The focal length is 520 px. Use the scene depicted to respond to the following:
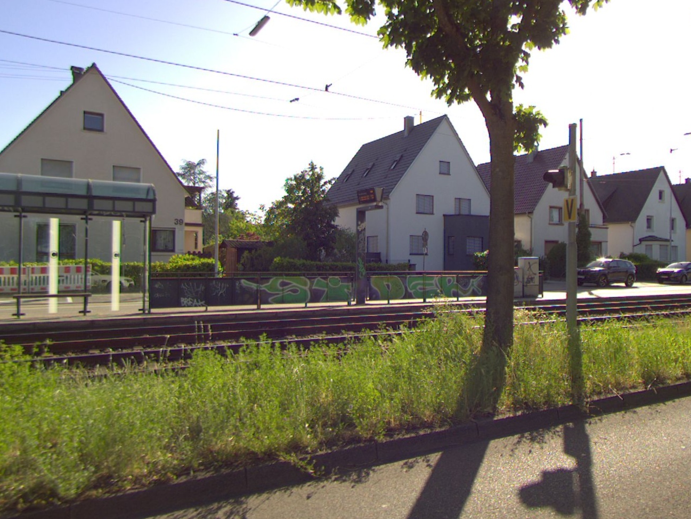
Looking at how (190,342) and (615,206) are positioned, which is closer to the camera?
(190,342)

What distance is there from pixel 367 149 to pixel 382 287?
98.0 feet

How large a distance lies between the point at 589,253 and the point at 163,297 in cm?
3448

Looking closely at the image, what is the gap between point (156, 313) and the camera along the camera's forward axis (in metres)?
12.3

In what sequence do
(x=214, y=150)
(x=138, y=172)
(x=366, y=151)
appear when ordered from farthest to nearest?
(x=366, y=151)
(x=138, y=172)
(x=214, y=150)

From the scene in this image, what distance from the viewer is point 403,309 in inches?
575

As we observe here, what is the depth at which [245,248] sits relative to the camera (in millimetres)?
31477

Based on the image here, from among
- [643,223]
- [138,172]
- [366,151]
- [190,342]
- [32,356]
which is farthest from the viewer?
[643,223]

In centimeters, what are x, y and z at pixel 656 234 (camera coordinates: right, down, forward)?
(2979, -230, 4945)

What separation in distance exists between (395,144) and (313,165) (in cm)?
786

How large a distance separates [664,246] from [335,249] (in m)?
37.0

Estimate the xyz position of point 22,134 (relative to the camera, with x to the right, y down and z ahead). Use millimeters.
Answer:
(-15555, -5789, 25652)

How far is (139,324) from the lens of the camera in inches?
445

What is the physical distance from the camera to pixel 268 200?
35.1 m

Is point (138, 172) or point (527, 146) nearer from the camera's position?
point (527, 146)

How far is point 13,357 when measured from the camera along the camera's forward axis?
8.36 metres

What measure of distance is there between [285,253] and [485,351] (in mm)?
22991

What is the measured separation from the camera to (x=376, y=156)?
4180 cm

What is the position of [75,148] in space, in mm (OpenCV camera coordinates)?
(-13650, -5413, 26851)

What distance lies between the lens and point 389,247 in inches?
1408

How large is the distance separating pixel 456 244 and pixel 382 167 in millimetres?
7811

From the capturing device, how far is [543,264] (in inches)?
1377

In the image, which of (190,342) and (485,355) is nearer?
(485,355)
